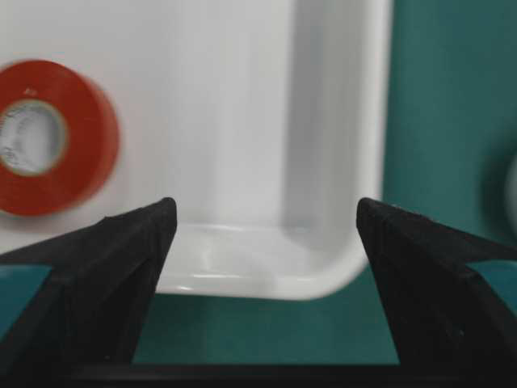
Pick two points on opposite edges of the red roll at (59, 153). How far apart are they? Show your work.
Physical size ~ 6.8 cm
Edges: (59, 65), (59, 209)
Size in pixels = 209 - 65 = 144 px
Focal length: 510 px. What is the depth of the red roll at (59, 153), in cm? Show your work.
Depth = focal length * physical size / size in pixels = 510 * 6.8 / 144 = 24.1 cm
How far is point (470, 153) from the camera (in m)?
0.239
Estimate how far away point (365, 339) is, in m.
0.242
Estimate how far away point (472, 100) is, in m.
0.239
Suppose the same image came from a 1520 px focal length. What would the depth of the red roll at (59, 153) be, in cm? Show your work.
Depth = focal length * physical size / size in pixels = 1520 * 6.8 / 144 = 71.8 cm
